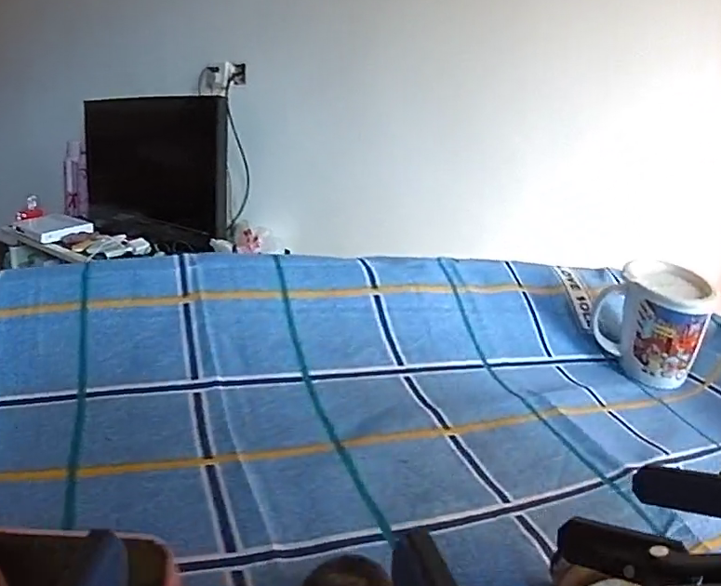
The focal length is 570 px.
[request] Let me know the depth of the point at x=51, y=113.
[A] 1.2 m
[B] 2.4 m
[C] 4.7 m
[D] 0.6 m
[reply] [B] 2.4 m
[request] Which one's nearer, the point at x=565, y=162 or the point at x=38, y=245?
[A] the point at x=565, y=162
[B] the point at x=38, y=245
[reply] [A] the point at x=565, y=162
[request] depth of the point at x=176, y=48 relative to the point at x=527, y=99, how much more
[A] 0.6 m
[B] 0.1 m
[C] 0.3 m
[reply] [A] 0.6 m
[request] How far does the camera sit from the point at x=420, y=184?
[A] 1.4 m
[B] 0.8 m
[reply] [A] 1.4 m
